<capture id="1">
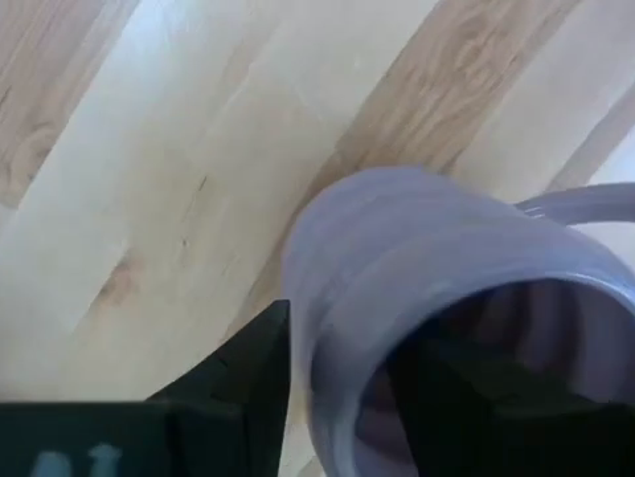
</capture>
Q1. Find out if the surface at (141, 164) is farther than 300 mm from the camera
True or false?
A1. false

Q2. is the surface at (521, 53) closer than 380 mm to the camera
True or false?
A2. true

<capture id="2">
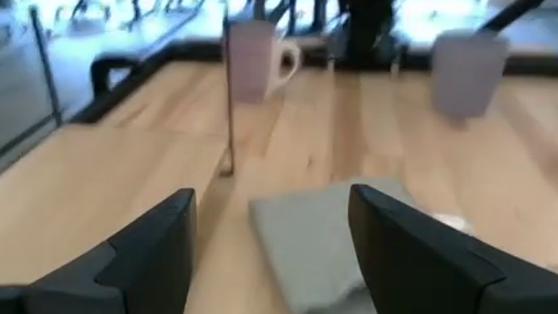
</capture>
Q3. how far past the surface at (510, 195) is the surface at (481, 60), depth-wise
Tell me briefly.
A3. My estimate is 89 mm.

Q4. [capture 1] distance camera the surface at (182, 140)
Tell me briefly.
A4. 157 mm from the camera.

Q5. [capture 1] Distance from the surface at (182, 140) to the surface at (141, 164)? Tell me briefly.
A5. ~17 mm

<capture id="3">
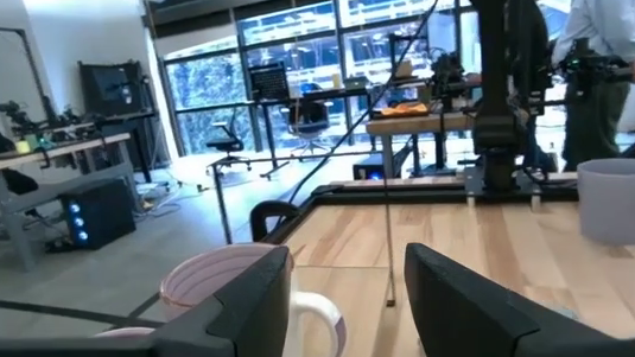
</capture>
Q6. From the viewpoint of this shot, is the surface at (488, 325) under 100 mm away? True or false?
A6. true

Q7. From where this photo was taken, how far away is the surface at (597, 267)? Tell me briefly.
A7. Estimated at 396 mm.

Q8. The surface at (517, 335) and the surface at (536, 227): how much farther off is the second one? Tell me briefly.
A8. About 435 mm further away.

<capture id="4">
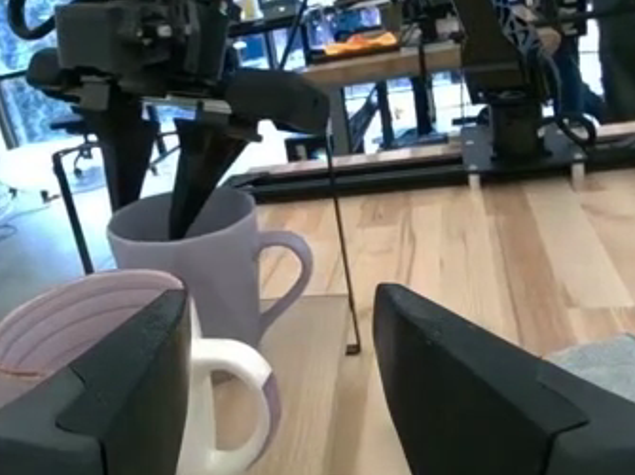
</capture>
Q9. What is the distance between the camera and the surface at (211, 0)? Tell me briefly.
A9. 313 mm from the camera.

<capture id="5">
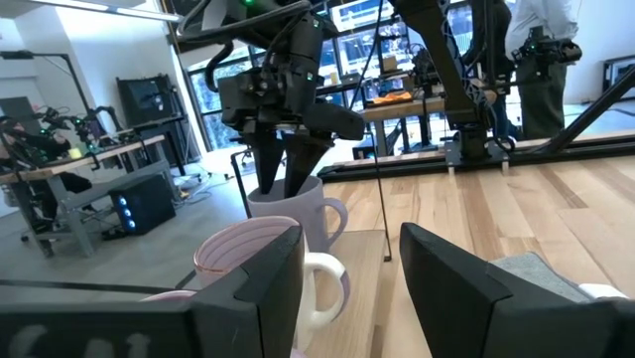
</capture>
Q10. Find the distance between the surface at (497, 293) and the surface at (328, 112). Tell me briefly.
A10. roughly 286 mm

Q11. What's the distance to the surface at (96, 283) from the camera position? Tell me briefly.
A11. Depth: 1921 mm.

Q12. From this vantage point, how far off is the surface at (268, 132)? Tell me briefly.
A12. About 366 mm from the camera.

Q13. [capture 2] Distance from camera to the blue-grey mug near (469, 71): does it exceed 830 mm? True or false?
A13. false

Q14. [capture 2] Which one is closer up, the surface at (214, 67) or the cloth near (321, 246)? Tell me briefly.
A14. That would be the cloth near (321, 246).

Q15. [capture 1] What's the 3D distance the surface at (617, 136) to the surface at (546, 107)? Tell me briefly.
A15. approx 33 mm

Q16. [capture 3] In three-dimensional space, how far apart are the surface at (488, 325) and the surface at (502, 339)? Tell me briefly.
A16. Roughly 4 mm in a straight line.

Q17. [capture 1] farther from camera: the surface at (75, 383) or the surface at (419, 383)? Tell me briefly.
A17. The surface at (75, 383).

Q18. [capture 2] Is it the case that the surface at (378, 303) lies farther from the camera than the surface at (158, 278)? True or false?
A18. true

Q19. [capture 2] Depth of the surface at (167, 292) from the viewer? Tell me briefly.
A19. It's about 76 mm away.

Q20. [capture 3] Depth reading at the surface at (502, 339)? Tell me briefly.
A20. Looks like 60 mm.

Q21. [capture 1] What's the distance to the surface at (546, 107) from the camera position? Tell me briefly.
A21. The camera is 173 mm from the surface at (546, 107).

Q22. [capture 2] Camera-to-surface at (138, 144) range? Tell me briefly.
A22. Somewhere near 408 mm.

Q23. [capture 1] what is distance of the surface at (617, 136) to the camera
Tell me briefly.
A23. Depth: 179 mm.

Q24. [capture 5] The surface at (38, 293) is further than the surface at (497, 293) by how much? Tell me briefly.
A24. About 1846 mm.

